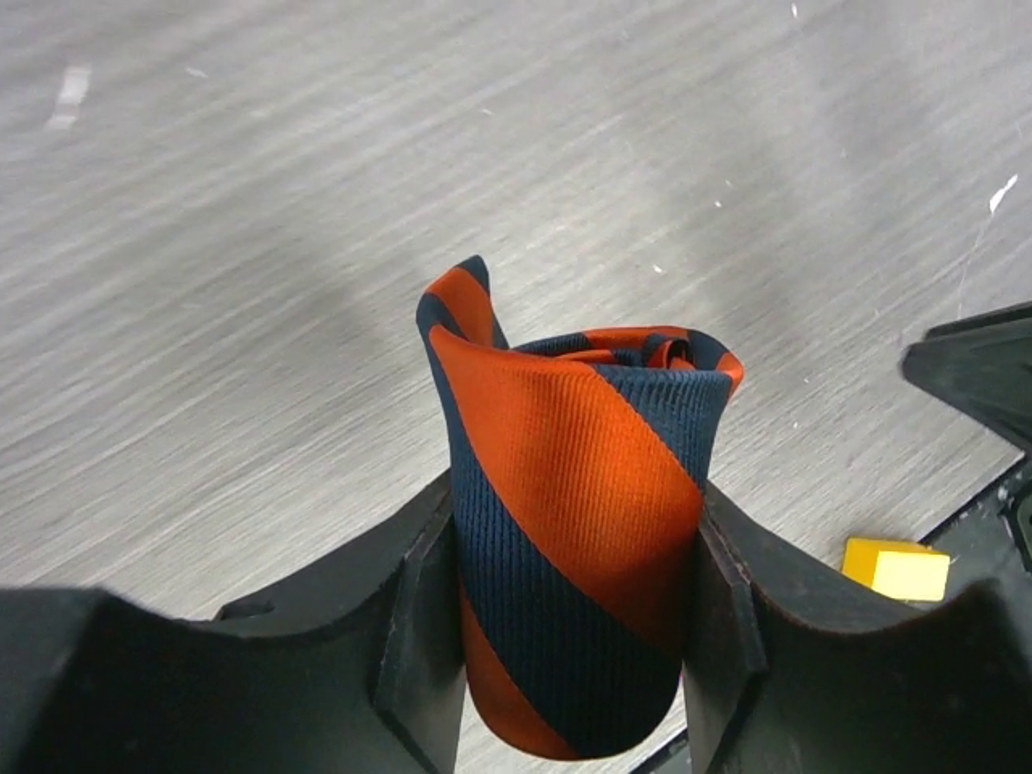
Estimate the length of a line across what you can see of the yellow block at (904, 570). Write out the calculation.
Real span: about 5.6 cm
Endpoints: (845, 559), (945, 579)
Span in pixels = sqrt((945 - 845)^2 + (579 - 559)^2) = 102 px
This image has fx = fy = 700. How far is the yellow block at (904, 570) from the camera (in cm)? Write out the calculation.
Distance = focal length * real span / span in pixels = 700 * 5.6 / 102 = 38.4 cm
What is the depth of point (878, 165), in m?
0.37
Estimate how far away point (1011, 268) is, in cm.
40.6
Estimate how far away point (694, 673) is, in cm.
11.6
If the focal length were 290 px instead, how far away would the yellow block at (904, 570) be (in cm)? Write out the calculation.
Distance = focal length * real span / span in pixels = 290 * 5.6 / 102 = 15.9 cm
